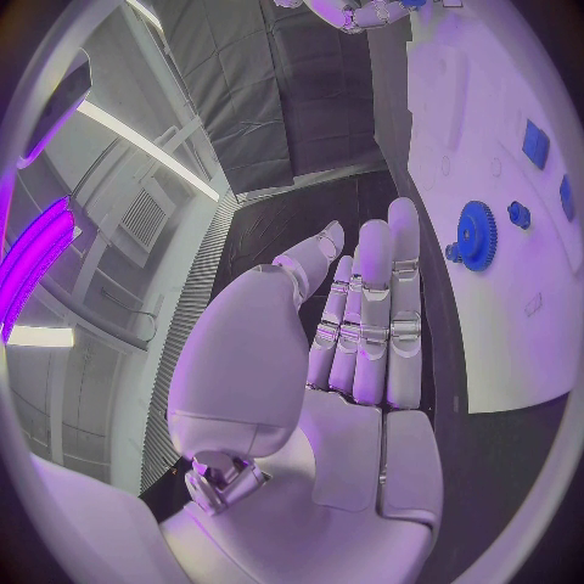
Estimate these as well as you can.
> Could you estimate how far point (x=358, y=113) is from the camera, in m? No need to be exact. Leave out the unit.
0.80
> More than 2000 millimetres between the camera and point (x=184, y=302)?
no
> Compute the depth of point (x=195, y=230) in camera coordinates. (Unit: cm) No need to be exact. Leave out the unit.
180
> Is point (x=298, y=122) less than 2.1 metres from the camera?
yes
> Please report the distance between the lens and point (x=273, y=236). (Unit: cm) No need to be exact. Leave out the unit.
119
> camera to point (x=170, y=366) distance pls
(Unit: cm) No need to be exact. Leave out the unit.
123
